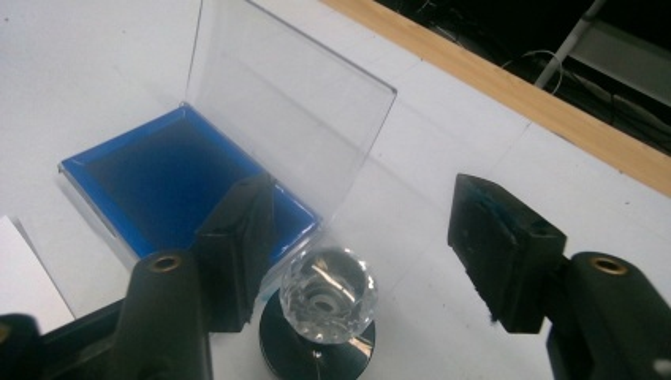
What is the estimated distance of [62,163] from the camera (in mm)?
197

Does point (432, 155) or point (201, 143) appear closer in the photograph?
point (201, 143)

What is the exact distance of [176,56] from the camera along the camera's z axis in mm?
298

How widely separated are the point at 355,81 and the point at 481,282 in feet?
0.373

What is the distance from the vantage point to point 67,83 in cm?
25.9

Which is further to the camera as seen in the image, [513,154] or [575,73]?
[575,73]

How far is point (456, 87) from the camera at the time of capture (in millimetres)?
324

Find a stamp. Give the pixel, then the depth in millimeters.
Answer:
[329,298], 123 millimeters

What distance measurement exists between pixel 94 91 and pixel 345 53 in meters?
0.216

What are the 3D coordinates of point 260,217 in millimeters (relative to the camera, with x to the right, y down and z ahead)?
(-19, 7, 90)

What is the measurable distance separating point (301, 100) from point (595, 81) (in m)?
1.656

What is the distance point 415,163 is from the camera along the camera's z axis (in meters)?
0.256

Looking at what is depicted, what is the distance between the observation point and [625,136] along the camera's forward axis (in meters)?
0.345

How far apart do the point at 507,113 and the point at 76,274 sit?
339mm

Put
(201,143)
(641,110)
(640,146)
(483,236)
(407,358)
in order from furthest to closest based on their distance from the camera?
(641,110) → (640,146) → (201,143) → (407,358) → (483,236)

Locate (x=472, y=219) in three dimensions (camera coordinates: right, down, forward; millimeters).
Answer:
(38, 8, 93)

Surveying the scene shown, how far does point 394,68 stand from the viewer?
12.98 inches

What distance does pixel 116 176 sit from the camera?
0.198 m
